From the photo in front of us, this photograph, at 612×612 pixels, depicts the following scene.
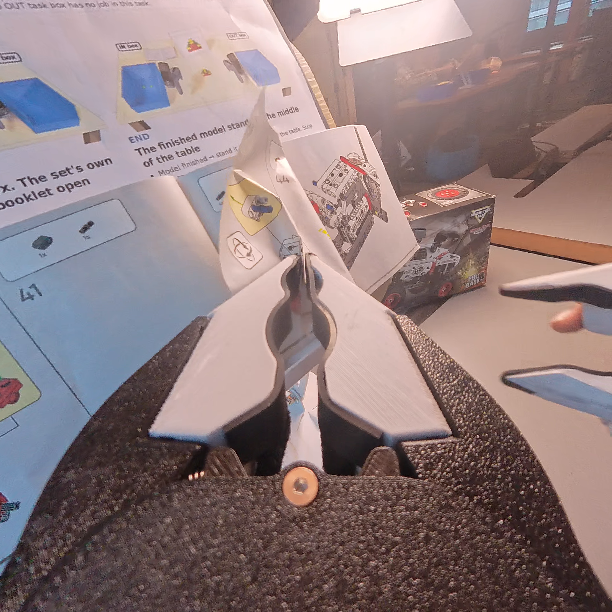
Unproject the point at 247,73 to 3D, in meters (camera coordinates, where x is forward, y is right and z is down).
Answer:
(0.203, -0.039, -0.159)

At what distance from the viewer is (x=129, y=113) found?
166mm

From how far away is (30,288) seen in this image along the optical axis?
13.5 cm

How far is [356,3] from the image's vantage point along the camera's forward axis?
38.7 cm

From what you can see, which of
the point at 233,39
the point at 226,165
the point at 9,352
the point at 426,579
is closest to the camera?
the point at 426,579

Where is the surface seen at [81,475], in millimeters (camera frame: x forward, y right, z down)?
(59, -42, 31)

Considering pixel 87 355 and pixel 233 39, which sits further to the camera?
pixel 233 39

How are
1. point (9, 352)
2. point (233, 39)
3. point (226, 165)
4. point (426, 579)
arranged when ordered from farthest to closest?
point (233, 39)
point (226, 165)
point (9, 352)
point (426, 579)

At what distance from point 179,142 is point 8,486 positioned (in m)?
0.184

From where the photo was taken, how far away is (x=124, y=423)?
0.068 meters

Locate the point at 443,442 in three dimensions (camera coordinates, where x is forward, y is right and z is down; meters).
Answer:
(0.064, 0.028, 0.028)

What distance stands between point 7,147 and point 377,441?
197 mm

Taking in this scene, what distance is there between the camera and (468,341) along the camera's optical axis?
1.305 ft

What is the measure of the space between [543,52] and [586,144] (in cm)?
330.2

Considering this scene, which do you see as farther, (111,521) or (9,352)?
(9,352)

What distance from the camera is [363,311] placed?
9.9cm

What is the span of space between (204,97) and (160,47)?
0.035 m

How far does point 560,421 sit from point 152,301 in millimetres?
368

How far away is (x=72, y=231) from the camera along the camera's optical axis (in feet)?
0.466

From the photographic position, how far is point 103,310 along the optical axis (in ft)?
0.486

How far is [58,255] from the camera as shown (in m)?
0.140

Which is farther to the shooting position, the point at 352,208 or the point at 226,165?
the point at 352,208

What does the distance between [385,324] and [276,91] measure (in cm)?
20.3
